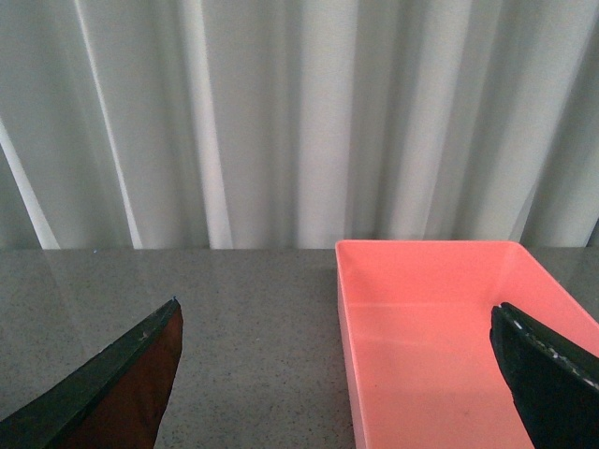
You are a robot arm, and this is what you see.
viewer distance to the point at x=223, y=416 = 38 cm
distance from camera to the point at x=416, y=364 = 45 cm
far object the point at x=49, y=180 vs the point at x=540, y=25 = The point at x=49, y=180
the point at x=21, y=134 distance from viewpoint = 56 cm
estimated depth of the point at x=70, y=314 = 51 cm
